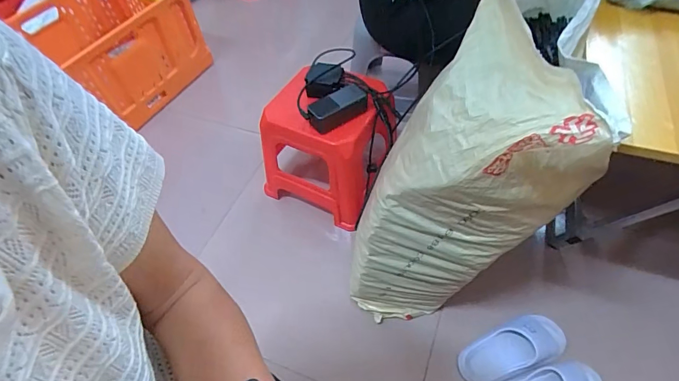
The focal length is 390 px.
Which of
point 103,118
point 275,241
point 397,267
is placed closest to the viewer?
point 103,118

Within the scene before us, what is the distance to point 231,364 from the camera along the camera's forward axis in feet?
0.922

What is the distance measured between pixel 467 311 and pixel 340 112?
522mm

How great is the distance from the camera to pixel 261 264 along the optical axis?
104.3 centimetres

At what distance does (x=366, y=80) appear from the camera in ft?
2.961

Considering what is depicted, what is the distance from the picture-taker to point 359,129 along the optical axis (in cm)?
88.0

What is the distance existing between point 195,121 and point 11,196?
1.049m

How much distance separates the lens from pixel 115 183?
0.235m

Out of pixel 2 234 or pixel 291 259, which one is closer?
pixel 2 234

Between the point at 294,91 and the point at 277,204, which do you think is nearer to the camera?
the point at 294,91

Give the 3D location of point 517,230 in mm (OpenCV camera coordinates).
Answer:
(257, 58, 567)

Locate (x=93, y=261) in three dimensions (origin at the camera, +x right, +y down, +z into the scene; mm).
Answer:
(-140, 40, 223)

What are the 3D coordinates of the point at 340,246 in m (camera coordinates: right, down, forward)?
(0.002, 0.142, 0.990)

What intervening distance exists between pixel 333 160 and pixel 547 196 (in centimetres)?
43.7

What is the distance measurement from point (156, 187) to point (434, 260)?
511 mm

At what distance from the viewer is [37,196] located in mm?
186

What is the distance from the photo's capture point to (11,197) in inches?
7.06

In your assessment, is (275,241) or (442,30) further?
(275,241)

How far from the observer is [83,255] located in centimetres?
21.7

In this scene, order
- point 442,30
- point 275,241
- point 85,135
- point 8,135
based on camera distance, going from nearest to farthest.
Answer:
point 8,135 < point 85,135 < point 442,30 < point 275,241

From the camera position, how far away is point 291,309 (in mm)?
945

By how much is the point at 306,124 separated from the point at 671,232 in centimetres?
87.3

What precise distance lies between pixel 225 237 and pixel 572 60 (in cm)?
90.0
